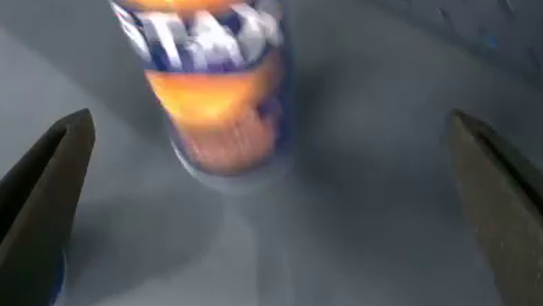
- From the viewpoint of this shot, is the spot at 4,15 under 0.1m away? (Y/N)
- N.
- How much farther from the viewer is the spot at 37,25 than the spot at 188,83?
- Around 0.14m.
- Taking the spot at 180,255 as the reference, how far behind it is the spot at 73,20 in depth?
- Around 0.06m.
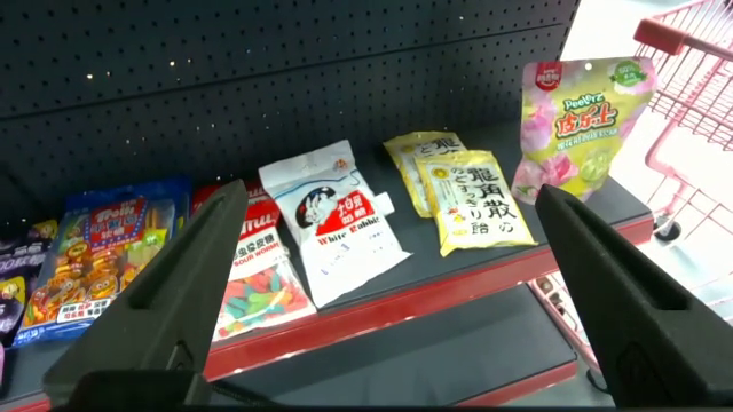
- From the viewpoint of this shot, is the spot at 377,221 under 1m away? (Y/N)
- Y.
- How much farther from the viewer is the spot at 307,113 than the spot at 422,262?
- Around 0.09m.
